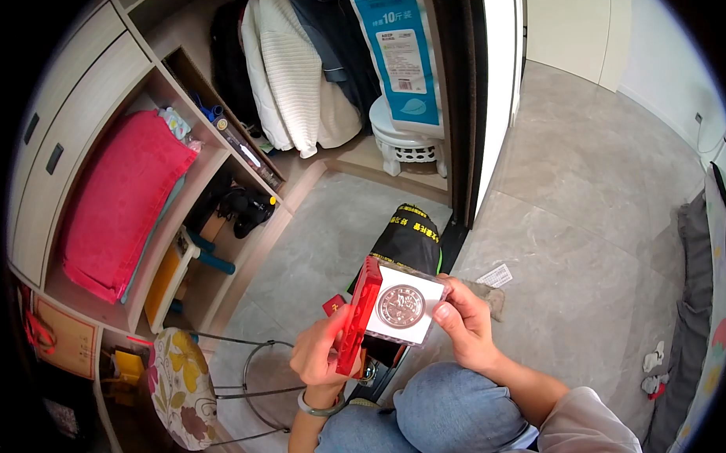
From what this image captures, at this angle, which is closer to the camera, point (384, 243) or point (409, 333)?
point (409, 333)

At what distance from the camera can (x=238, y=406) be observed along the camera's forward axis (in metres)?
0.65

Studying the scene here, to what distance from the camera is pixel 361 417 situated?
0.23m

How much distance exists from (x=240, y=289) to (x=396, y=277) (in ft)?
2.89

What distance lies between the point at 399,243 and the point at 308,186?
55.5 centimetres

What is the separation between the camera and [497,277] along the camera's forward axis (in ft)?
2.08

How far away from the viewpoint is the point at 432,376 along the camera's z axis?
0.769 feet

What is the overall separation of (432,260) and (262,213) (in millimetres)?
666

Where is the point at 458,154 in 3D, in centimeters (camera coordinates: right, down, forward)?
(21.0, -16.4, 49.2)

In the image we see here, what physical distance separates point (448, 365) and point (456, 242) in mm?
537

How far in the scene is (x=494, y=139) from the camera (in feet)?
2.75

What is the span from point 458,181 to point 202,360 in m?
0.71

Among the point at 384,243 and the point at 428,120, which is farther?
the point at 384,243

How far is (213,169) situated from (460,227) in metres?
0.81

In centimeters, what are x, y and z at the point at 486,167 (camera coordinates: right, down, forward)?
(45.5, -22.7, 79.5)

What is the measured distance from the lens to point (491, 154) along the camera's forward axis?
82.4 cm

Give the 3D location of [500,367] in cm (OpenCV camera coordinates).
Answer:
(16.3, 16.7, 21.7)

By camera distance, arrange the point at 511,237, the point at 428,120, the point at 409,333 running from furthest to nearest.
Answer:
1. the point at 511,237
2. the point at 428,120
3. the point at 409,333

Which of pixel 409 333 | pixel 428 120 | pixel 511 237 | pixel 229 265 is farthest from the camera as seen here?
pixel 229 265

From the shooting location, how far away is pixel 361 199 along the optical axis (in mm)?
947

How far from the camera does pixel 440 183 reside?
0.73 m

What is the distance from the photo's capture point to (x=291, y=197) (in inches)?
38.39
